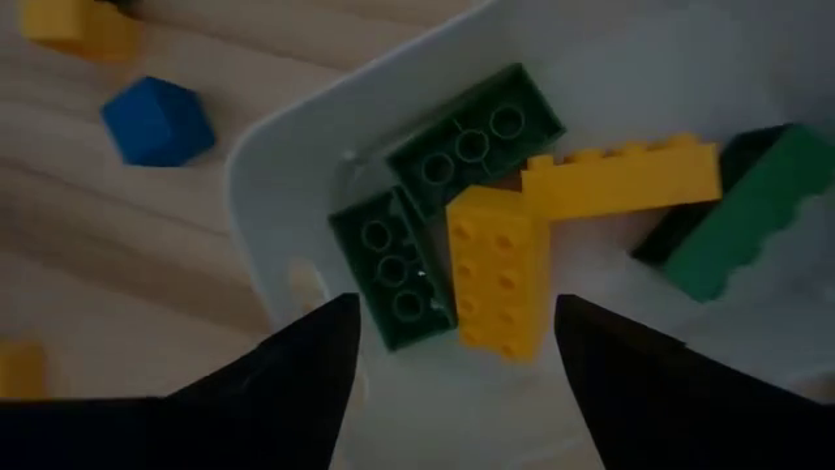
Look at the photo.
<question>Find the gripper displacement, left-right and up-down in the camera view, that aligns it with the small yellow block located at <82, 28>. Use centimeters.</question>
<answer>16.2 cm left; 7.8 cm up</answer>
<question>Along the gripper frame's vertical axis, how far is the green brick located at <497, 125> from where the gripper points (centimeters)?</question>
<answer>3.8 cm up</answer>
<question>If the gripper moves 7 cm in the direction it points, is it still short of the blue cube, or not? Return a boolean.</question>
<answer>true</answer>
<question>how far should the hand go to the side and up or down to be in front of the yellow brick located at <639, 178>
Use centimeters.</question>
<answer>6.5 cm right; 2.4 cm up</answer>
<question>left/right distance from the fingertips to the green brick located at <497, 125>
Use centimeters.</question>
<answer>1.9 cm right</answer>
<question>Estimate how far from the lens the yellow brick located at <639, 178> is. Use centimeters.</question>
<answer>14.5 cm</answer>
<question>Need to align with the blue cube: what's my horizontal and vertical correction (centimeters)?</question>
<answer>12.8 cm left; 4.0 cm up</answer>
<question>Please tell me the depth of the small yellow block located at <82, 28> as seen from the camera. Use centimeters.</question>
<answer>18.8 cm</answer>
